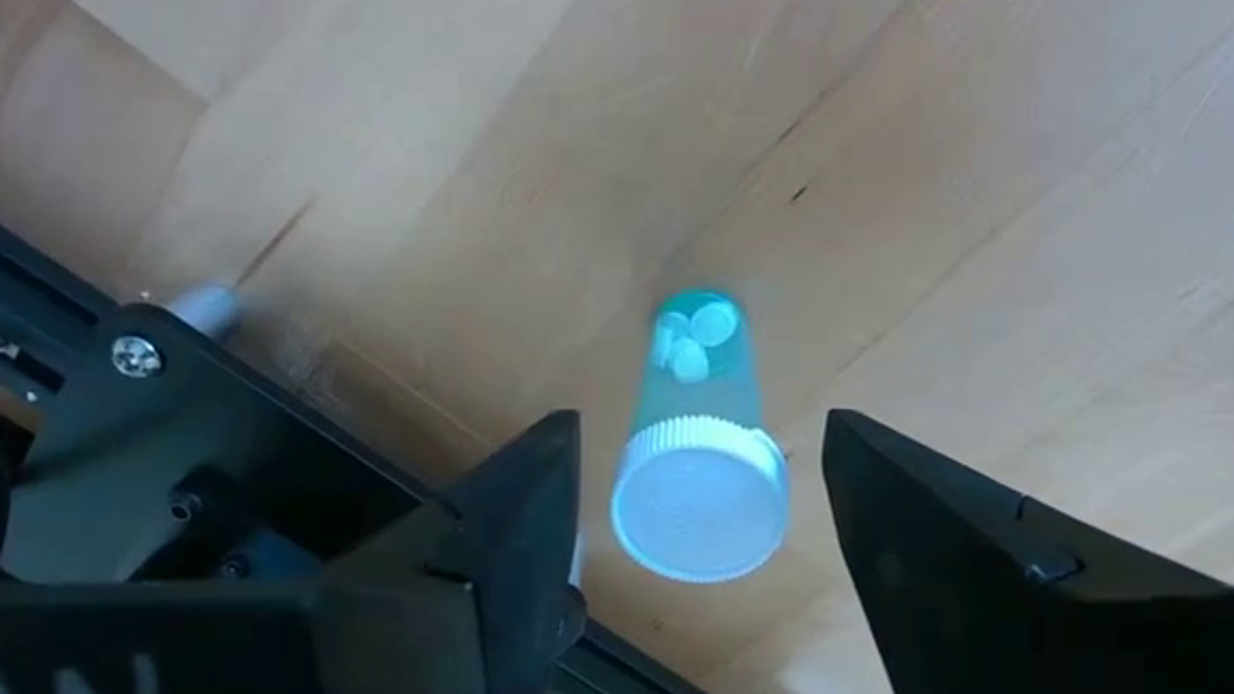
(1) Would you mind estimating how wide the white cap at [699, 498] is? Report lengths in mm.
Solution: ~26mm
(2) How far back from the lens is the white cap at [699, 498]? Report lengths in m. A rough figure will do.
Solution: ~0.10m
